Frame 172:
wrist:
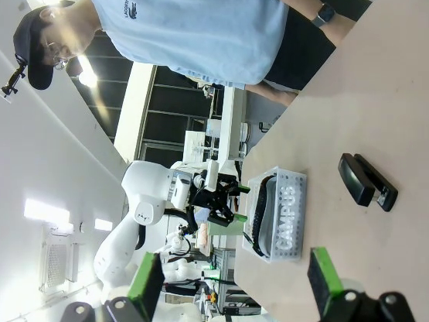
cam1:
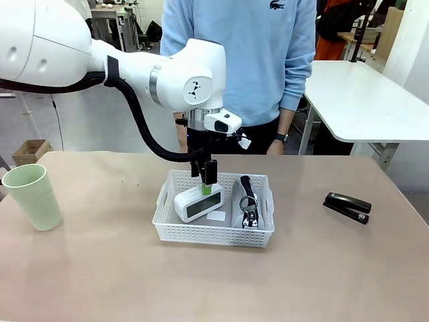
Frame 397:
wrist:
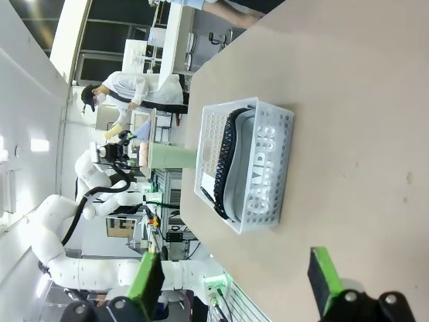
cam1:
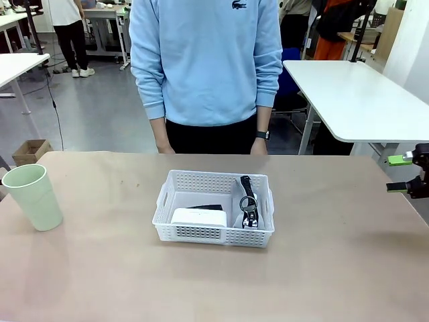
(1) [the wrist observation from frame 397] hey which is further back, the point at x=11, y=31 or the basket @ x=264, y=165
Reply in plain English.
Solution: The point at x=11, y=31 is the more distant one.
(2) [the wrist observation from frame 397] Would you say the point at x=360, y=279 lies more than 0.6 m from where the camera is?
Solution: No
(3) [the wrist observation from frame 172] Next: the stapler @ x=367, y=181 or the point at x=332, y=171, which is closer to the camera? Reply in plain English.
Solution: That's the stapler @ x=367, y=181.
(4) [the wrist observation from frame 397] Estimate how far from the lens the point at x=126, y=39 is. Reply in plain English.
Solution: Its depth is about 5.10 m.
